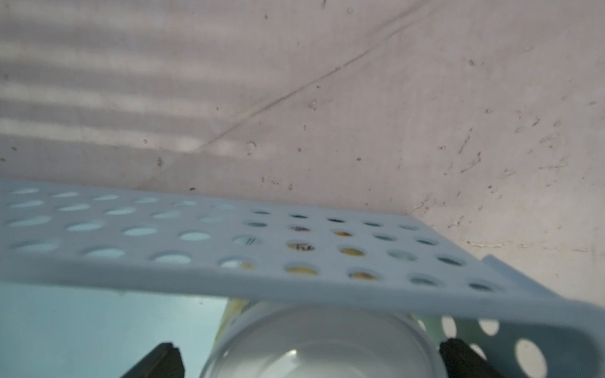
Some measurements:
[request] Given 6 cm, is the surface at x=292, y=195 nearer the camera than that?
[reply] No.
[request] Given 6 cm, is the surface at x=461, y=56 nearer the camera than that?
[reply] No.
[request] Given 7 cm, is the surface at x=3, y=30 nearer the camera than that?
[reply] No.
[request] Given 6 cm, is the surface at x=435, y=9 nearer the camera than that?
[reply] No.
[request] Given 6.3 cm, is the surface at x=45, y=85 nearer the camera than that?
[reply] No.
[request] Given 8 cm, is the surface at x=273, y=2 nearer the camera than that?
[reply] No.
